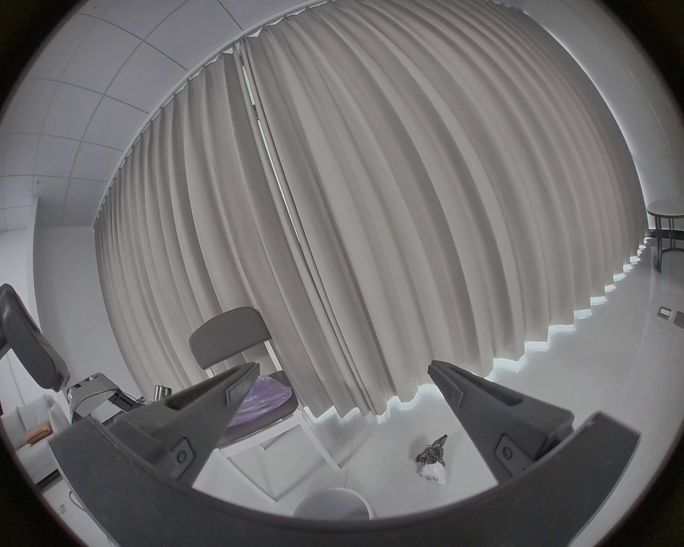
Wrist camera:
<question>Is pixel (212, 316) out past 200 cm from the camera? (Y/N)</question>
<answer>N</answer>
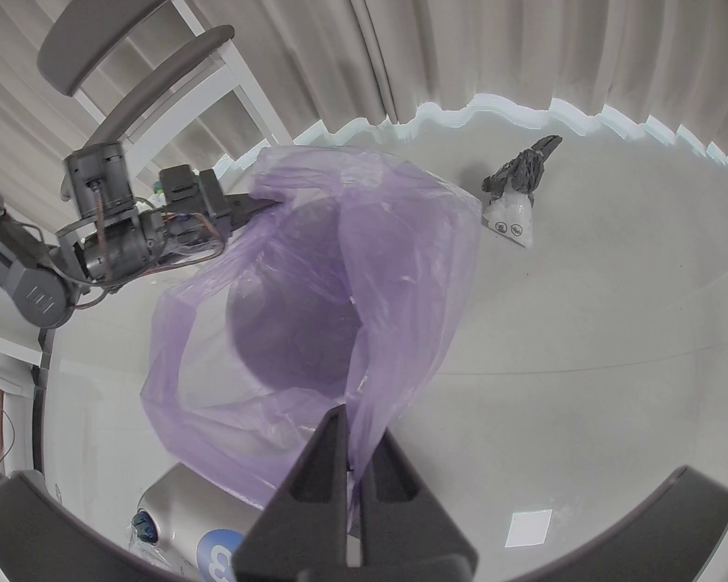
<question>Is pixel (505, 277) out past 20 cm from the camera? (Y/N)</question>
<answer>Y</answer>
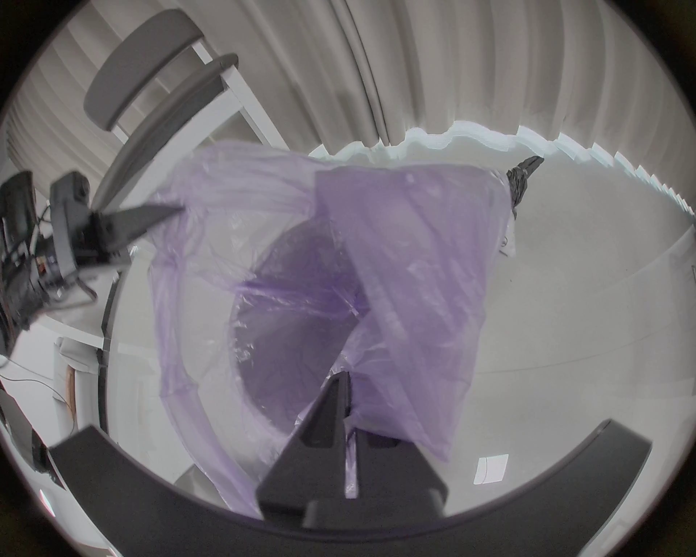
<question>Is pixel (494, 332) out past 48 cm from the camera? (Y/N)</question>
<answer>N</answer>
